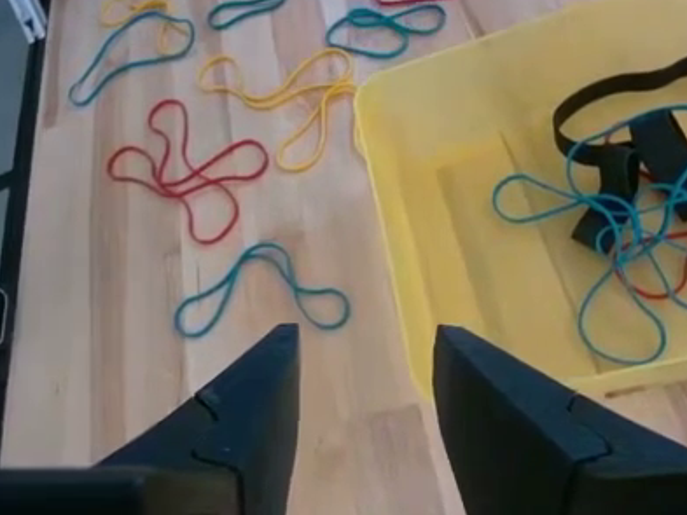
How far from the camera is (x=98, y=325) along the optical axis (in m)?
0.380

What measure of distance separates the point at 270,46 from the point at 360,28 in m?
0.074

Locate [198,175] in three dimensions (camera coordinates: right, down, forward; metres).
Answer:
(-0.105, -0.060, 0.409)

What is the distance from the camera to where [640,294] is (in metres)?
0.283

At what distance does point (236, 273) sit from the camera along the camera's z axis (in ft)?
1.193

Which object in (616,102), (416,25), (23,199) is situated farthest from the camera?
(23,199)

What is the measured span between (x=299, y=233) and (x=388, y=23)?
17.5 centimetres

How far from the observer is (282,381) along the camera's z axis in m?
0.081

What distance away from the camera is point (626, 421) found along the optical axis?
0.230 ft

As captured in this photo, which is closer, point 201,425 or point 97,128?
point 201,425

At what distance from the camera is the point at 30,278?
418 millimetres

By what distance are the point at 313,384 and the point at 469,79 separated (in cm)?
19.1

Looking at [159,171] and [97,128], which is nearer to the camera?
[159,171]

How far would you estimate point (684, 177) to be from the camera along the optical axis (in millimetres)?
273

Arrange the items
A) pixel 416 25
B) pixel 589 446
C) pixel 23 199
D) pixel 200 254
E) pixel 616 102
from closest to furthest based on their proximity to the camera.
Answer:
pixel 589 446 < pixel 616 102 < pixel 200 254 < pixel 416 25 < pixel 23 199

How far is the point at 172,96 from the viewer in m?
0.454

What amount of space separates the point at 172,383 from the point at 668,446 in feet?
1.044

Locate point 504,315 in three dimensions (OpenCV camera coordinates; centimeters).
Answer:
(8.4, 3.0, 30.2)

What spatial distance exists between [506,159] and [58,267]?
0.323 meters

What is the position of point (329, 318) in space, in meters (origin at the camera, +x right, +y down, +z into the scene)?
(-0.009, 0.035, 0.331)

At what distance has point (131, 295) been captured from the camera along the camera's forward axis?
38.2cm

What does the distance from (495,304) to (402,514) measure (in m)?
0.116
